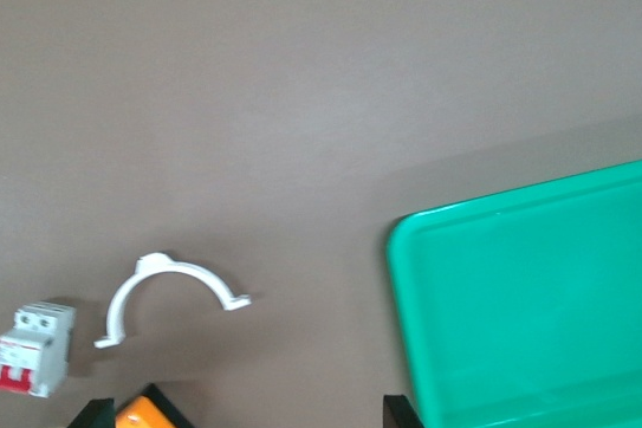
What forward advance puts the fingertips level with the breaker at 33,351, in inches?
8.8
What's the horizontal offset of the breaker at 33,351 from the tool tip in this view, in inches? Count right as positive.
-7.8
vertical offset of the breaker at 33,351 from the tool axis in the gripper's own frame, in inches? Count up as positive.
-2.5
